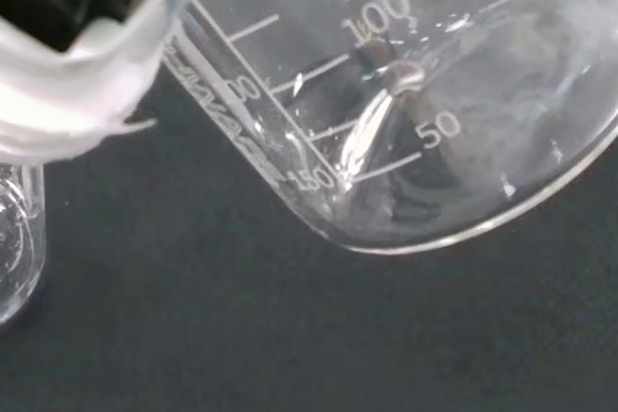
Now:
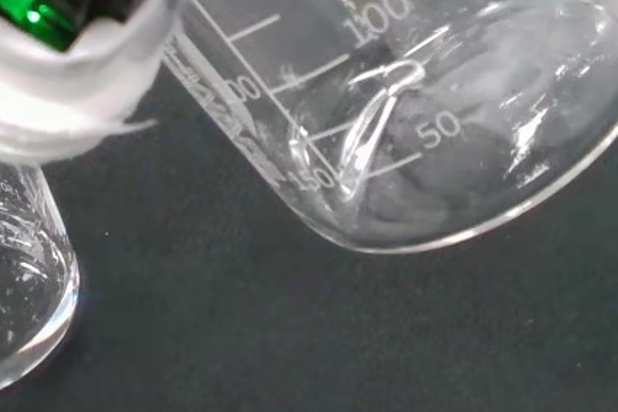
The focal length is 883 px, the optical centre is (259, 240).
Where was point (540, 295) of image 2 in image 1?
[426, 307]
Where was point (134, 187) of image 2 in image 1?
[93, 163]
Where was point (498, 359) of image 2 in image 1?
[390, 357]
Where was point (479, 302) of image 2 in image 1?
[379, 308]
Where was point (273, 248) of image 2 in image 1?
[215, 239]
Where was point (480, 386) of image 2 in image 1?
[375, 378]
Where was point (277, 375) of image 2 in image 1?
[214, 352]
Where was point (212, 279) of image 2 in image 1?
[161, 259]
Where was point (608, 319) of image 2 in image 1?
[475, 334]
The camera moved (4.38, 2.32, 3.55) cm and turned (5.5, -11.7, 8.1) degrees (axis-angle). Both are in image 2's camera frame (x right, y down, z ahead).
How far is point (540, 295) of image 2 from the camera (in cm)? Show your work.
In image 1: (426, 307)
Lens distortion: small
With the camera's turn undone = (426, 307) rotated by (-5.5, 11.7, -8.1) degrees = (641, 361)
Shift in x = 641 - 540 = 101 px
Pixels from centre = 641 - 259 = 382 px
Depth = (focal length * move right - pixels from centre * move ahead) / shift = (883 * 4.38 - 382 * 3.55) / 101 = (3867.54 - 1356.1) / 101 = 2511.44 / 101 = 24.9 cm
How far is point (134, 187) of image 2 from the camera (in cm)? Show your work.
In image 1: (93, 163)
Lens distortion: small
With the camera's turn undone = (93, 163) rotated by (-5.5, 11.7, -8.1) degrees = (272, 260)
Shift in x = 272 - 134 = 138 px
Pixels from centre = 272 - 259 = 13 px
Depth = (focal length * move right - pixels from centre * move ahead) / shift = (883 * 4.38 - 13 * 3.55) / 138 = (3867.54 - 46.15) / 138 = 3821.39 / 138 = 27.7 cm
